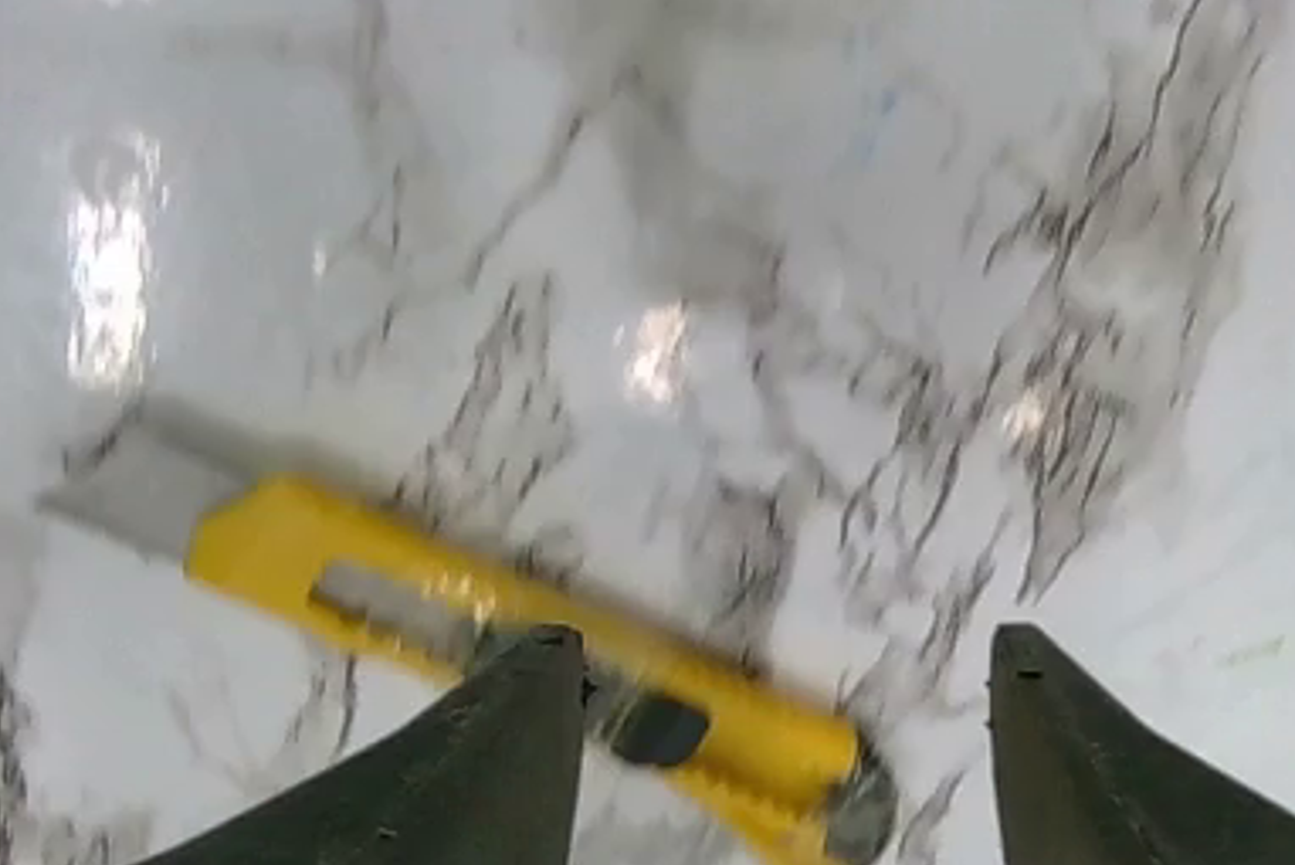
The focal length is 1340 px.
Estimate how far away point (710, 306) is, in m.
0.199
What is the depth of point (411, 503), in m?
0.204
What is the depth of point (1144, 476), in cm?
22.7
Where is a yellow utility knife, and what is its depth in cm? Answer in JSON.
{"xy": [303, 554], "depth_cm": 19.5}
